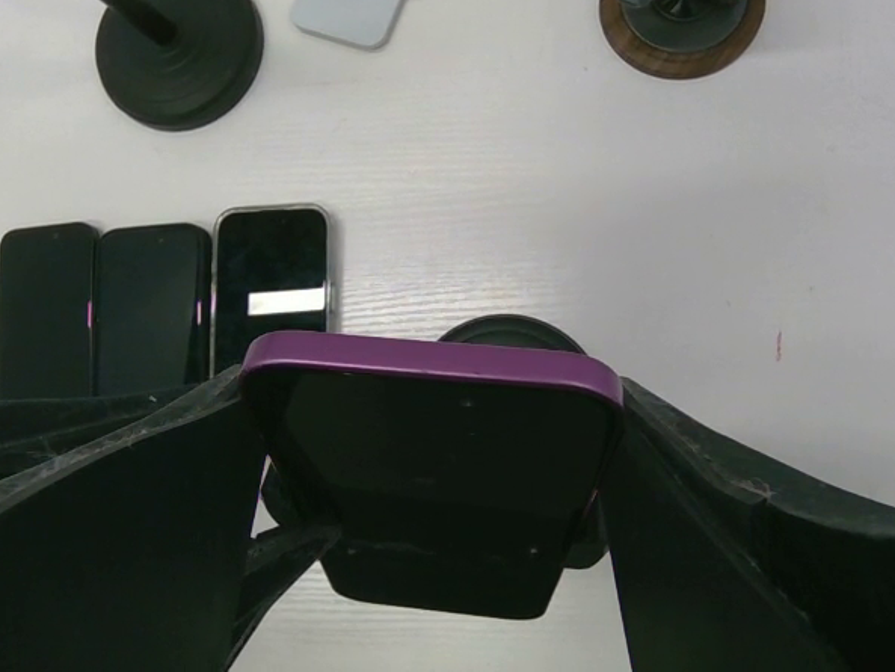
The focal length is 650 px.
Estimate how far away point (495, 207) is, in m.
0.387
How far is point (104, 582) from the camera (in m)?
0.074
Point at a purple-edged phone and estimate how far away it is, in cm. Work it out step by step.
Pixel: (439, 441)
Opposite edges: (275, 462), (595, 490)
Apparent span = √((595 − 275)² + (490 − 462)²) = 321 px
Actual span ≈ 6.8 cm
Depth = focal length × actual span / apparent span = 650 × 6.8 / 321 = 13.8 cm
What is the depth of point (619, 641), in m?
0.349
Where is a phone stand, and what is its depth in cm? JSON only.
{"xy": [181, 33], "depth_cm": 41.0}
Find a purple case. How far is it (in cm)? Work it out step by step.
Pixel: (341, 354)
Opposite edges: (248, 351), (621, 381)
Apparent span = √((621 − 248)² + (381 − 351)²) = 374 px
Actual span ≈ 6.6 cm
Depth = focal length × actual span / apparent span = 650 × 6.6 / 374 = 11.5 cm
